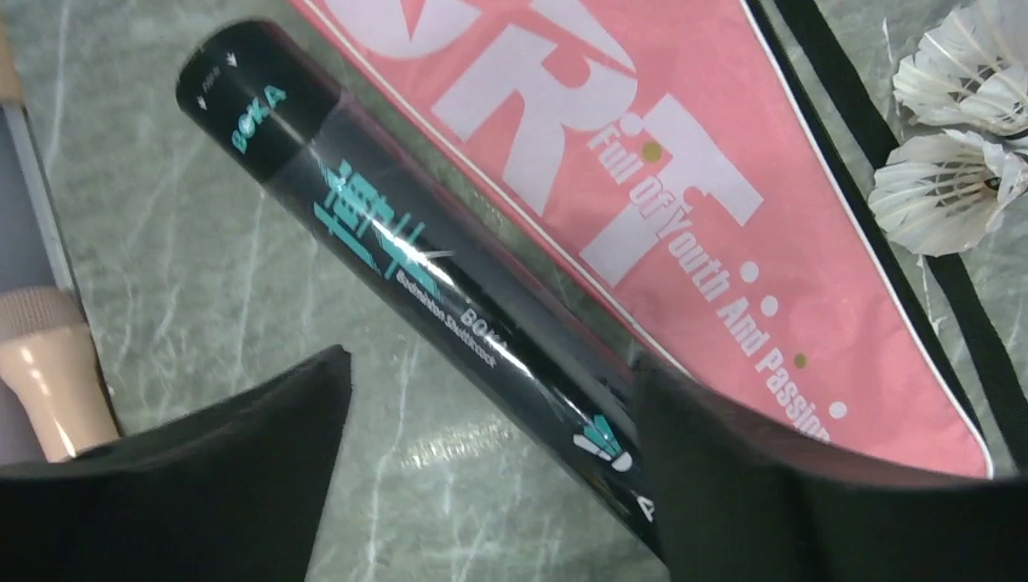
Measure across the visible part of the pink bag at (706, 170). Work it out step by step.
Actual size: about 16.0 cm
Endpoints: (589, 290), (787, 89)
Size in pixels = sqrt((787 - 589)^2 + (290 - 89)^2) = 282 px
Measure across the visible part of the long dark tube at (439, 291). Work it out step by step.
Actual size: about 5.9 cm
Endpoints: (410, 322), (492, 236)
Size in pixels = sqrt((492 - 410)^2 + (322 - 236)^2) = 119 px
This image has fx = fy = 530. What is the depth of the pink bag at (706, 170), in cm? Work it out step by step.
Depth = focal length * actual size / size in pixels = 530 * 16.0 / 282 = 30.1 cm
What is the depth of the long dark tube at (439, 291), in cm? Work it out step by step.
Depth = focal length * actual size / size in pixels = 530 * 5.9 / 119 = 26.3 cm
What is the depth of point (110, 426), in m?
0.318
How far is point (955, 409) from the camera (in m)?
0.297
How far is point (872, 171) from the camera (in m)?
0.309
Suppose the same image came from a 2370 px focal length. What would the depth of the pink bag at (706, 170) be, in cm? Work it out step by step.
Depth = focal length * actual size / size in pixels = 2370 * 16.0 / 282 = 134.5 cm
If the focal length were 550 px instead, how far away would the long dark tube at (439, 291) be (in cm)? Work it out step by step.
Depth = focal length * actual size / size in pixels = 550 * 5.9 / 119 = 27.3 cm
